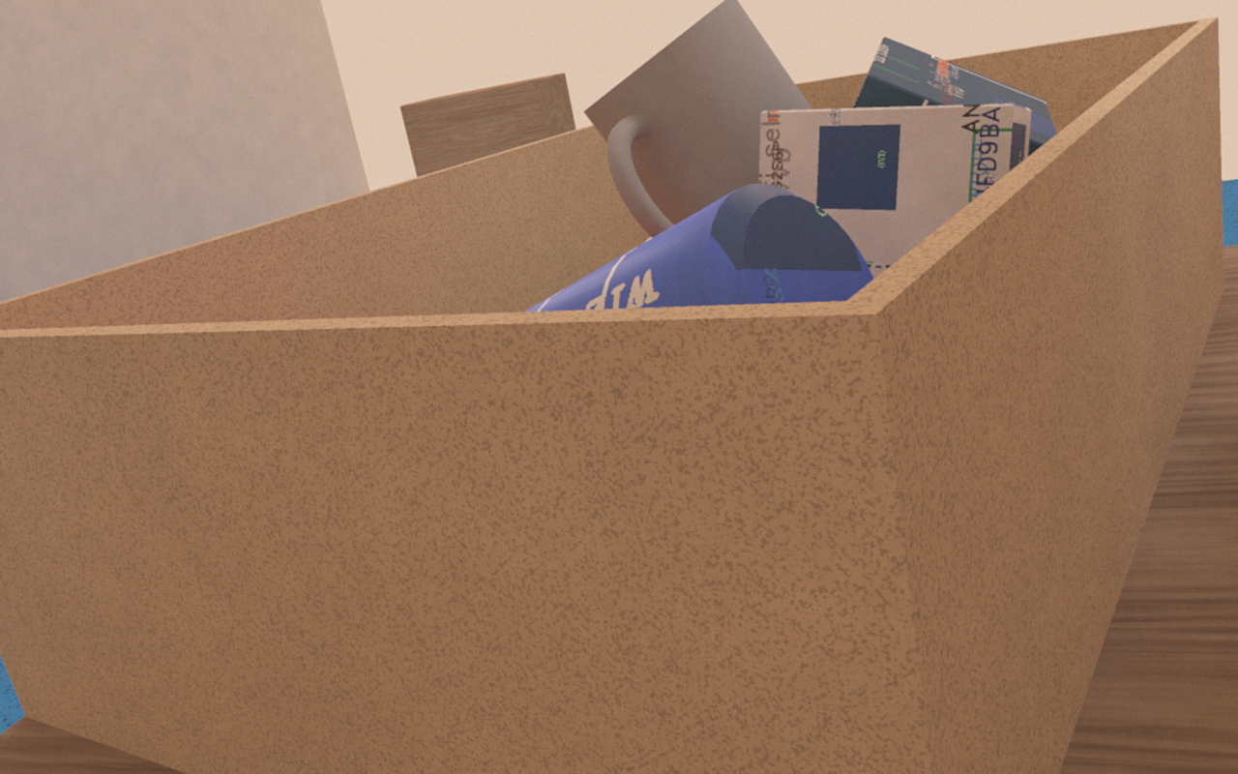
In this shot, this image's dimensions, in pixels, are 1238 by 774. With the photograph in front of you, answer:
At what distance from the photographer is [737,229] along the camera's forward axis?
0.856ft

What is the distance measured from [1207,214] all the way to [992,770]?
478 millimetres

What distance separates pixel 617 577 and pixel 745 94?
10.55 inches

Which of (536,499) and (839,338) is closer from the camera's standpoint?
(839,338)

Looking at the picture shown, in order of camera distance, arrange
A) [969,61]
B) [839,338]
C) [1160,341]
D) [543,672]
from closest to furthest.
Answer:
[839,338] → [543,672] → [1160,341] → [969,61]

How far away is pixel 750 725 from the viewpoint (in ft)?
0.78

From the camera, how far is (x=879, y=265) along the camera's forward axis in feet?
1.26

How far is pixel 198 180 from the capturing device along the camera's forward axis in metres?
4.54

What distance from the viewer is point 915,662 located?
0.21 metres

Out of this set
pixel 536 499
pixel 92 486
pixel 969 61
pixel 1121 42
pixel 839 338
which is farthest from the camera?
pixel 969 61

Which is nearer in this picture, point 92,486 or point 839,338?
point 839,338

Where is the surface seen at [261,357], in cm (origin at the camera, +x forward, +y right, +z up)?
(28.6, -9.5, 0.8)

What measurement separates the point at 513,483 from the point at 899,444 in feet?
0.31

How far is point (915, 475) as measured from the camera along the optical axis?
20.6 centimetres

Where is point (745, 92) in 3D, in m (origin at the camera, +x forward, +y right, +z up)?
(0.449, 0.053, 0.123)

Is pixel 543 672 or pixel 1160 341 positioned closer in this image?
pixel 543 672

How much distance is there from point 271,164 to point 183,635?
500.0cm

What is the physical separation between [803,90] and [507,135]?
7.925 feet

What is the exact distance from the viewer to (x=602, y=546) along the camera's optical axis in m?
0.24

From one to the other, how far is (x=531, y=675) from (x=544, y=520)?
0.05 m

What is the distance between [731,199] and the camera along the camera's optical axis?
269 millimetres

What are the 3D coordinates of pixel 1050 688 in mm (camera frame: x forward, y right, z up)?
(304, 121, -85)

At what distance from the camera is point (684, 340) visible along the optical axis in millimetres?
212
